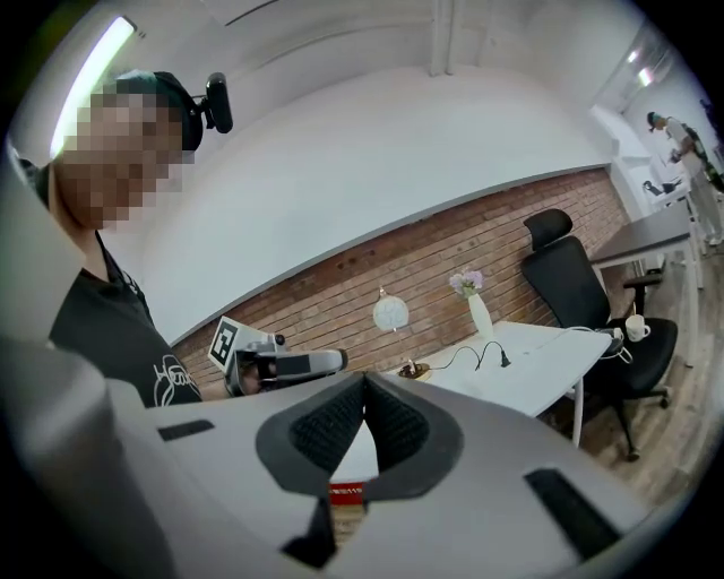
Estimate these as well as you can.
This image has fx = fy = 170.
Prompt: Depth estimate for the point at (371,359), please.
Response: 882 millimetres from the camera.

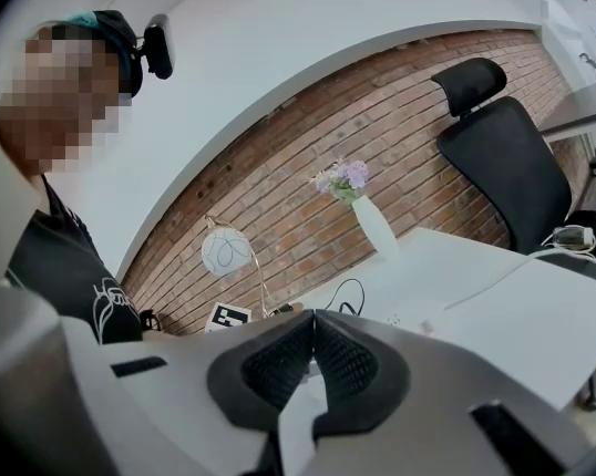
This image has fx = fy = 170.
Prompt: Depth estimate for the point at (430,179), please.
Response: 503 millimetres from the camera.

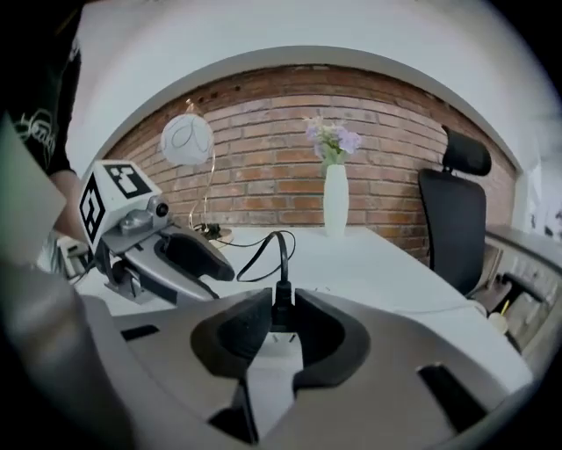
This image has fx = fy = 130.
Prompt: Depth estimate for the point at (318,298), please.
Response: 85 millimetres from the camera.

